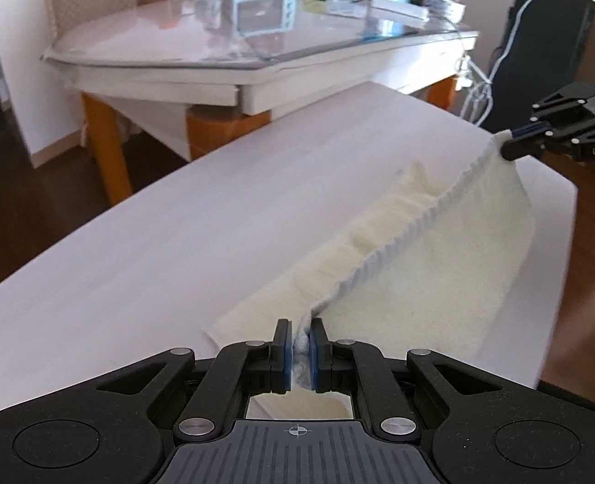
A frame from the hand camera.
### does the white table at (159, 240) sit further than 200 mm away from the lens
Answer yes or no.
Yes.

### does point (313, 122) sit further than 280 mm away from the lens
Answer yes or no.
Yes.

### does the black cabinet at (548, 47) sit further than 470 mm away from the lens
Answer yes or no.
Yes.

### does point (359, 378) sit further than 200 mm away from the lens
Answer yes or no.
No.

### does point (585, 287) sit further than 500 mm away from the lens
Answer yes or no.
Yes.

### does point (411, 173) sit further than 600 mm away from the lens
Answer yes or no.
No.

